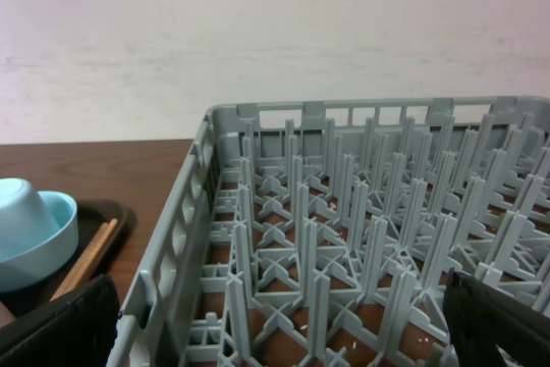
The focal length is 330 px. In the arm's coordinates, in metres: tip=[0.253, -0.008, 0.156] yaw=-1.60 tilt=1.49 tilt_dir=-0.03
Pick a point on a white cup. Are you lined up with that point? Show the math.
White cup: pixel (8, 223)
Spot straight below the gripper: below the picture
Offset right in the picture ≈ -0.239 m
Offset up in the picture ≈ 0.165 m
Picture right, in the arm's axes = (cos(yaw), sin(yaw)) = (cos(-1.60), sin(-1.60)) = (-0.029, -1.000)
Picture up, in the arm's axes = (-sin(yaw), cos(yaw)) = (1.000, -0.029)
Move = offset right · picture right + offset up · picture up = -0.239 · (-0.029, -1.000) + 0.165 · (1.000, -0.029) = (0.172, 0.234) m
New position = tip + move = (0.253, -0.008) + (0.172, 0.234) = (0.425, 0.226) m
Distance to move = √(0.172² + 0.234²) = 0.290 m
Lined up (within 0.02 m)? 0.290 ≥ 0.02, so no
